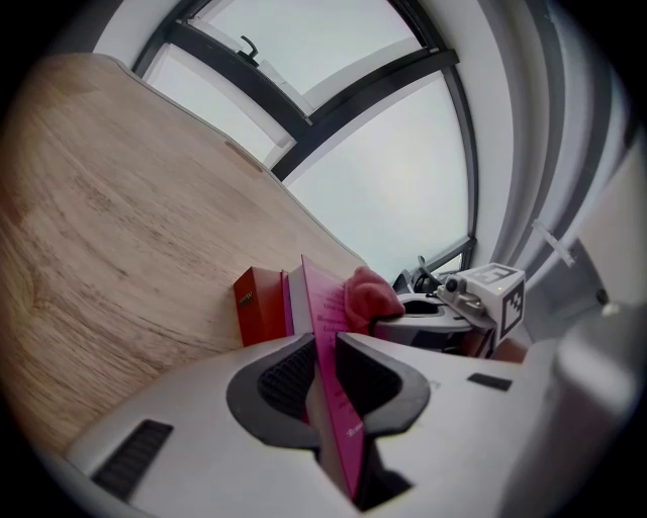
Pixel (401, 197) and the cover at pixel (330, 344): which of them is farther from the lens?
pixel (401, 197)
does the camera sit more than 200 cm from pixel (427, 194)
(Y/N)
N
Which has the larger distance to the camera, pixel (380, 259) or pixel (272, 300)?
pixel (380, 259)
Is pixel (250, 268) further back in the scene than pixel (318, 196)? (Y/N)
N
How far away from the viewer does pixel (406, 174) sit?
80.5 cm
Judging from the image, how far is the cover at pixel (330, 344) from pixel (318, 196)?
85.8 cm
